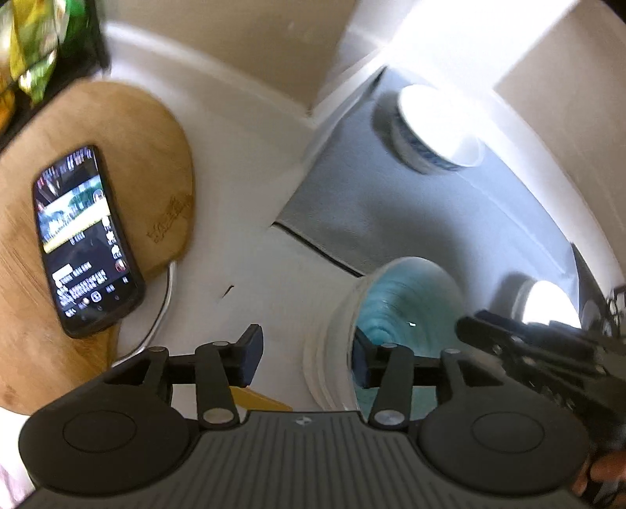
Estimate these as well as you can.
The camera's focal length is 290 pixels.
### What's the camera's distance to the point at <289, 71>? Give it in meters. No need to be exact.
0.20

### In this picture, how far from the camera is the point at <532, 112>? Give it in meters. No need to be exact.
0.35

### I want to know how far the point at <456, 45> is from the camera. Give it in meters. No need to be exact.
0.26

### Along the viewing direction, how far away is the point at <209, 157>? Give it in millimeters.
255

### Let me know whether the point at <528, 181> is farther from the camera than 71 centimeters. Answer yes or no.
No

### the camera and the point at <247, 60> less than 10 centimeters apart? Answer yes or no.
No

